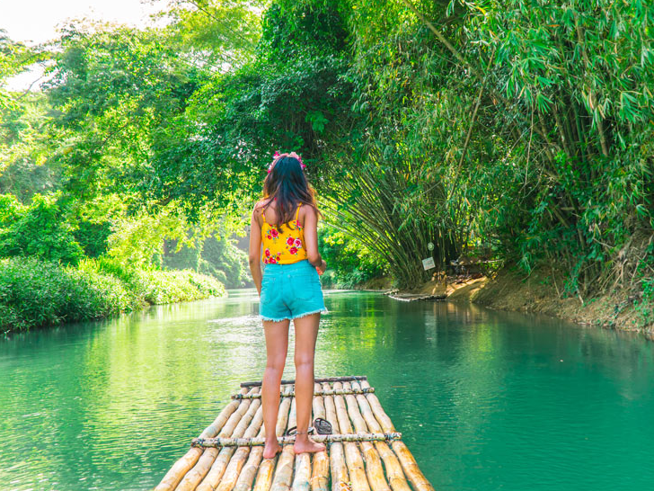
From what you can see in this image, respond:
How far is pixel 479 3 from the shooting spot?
6.11 m

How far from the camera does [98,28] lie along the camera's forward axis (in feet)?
46.7

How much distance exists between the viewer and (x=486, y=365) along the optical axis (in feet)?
19.5

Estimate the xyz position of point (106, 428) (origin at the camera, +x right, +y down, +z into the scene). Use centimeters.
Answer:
(-150, 124, 387)

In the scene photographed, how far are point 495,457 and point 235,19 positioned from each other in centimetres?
1316

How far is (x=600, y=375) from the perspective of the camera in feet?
17.3

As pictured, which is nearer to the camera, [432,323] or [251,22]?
[432,323]

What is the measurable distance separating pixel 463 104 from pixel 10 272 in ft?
31.0

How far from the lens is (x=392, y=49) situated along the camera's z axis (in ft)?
28.0

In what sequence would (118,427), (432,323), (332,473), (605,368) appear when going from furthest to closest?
(432,323), (605,368), (118,427), (332,473)

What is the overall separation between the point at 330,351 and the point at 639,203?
447cm

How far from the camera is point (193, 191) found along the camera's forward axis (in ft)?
43.5

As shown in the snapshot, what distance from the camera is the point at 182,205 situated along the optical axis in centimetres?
1384

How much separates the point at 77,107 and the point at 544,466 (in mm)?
13274

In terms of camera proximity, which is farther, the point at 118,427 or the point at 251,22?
the point at 251,22

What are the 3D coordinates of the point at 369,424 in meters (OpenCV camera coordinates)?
(0.22, 0.94, 3.11)

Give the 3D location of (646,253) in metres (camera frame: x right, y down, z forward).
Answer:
(4.43, 0.11, 8.44)

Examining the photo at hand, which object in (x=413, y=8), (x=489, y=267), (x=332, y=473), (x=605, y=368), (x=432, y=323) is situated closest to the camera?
(x=332, y=473)

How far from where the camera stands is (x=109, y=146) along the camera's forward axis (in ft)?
47.6

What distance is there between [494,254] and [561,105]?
7559 millimetres

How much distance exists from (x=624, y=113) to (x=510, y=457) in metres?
3.67

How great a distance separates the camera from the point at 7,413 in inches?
173

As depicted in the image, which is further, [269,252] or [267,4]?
[267,4]
